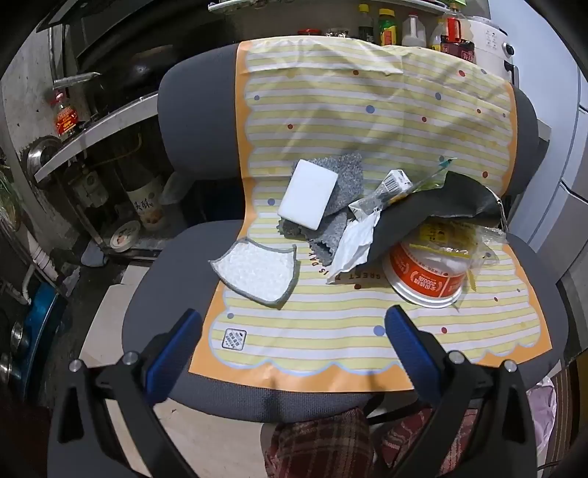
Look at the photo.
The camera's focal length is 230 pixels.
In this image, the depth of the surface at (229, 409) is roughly 8 inches.
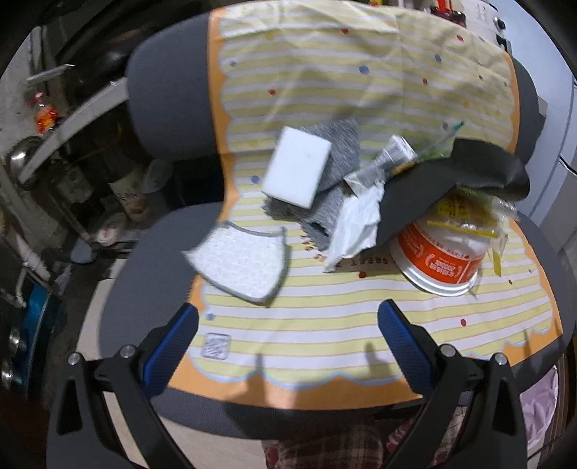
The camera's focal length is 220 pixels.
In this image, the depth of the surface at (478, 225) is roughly 6 inches.
